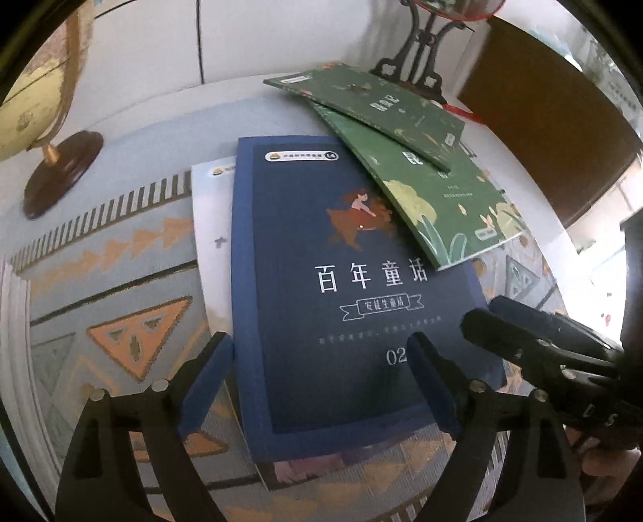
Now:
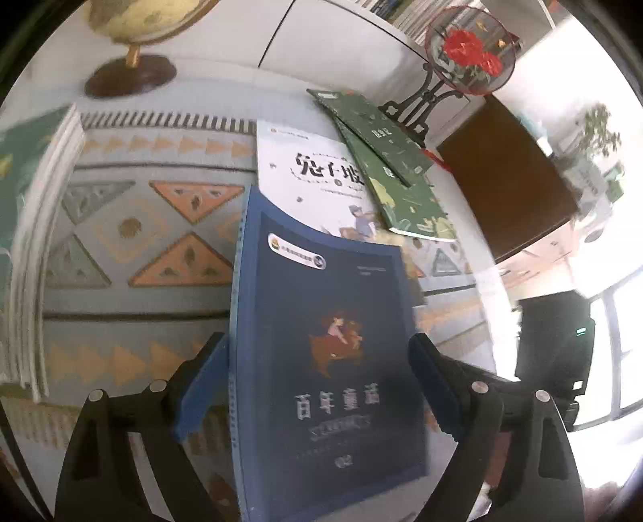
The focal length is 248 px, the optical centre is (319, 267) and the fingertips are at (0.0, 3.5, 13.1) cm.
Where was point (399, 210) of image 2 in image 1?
[444, 221]
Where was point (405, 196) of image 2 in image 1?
[447, 190]
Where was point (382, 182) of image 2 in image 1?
[408, 181]
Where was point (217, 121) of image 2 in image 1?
[144, 195]
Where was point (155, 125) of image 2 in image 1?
[80, 236]
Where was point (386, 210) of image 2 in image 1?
[424, 235]
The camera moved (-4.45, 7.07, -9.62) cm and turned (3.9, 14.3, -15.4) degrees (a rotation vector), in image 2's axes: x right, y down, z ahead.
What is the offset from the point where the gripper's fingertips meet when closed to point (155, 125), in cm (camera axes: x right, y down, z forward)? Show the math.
Same point in image 1: (80, 236)
Lens distortion: too large to triangulate
Depth by eye: about 18.0 cm
Right of the camera: about -16.7 cm
Down from the camera: about -14.5 cm
Offset = (right, down, depth) - fingertips = (-16.7, -14.5, 18.0) - (0.0, 3.5, 13.1) = (-16.7, -18.0, 4.9) cm
Between the fingers? no
